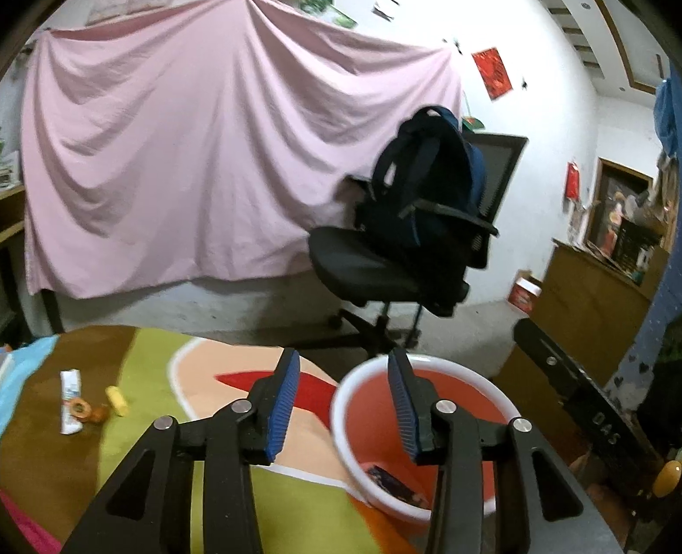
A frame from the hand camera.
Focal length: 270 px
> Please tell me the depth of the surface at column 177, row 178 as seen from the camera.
Approx. 75 cm
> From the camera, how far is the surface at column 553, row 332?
Approx. 64 cm
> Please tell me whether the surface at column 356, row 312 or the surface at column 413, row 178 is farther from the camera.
The surface at column 356, row 312
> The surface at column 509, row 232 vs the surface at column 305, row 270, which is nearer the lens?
The surface at column 305, row 270
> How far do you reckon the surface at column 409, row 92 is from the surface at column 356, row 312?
Approx. 106 cm
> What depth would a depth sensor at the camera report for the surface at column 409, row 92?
Approx. 93 cm
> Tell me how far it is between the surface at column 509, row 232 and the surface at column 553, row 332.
Approx. 132 cm
